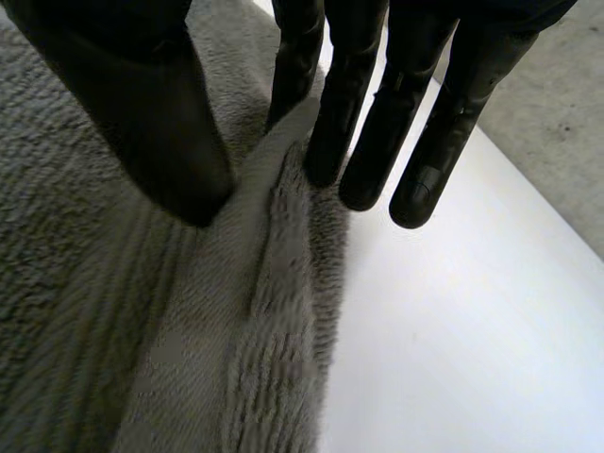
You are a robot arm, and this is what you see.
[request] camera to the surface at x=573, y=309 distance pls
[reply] 16.4 in
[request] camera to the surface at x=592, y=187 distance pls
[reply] 19.2 in
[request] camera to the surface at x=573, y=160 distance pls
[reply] 19.4 in
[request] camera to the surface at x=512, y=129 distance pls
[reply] 20.8 in
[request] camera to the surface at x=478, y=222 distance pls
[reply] 16.3 in
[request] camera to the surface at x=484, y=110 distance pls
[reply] 21.4 in
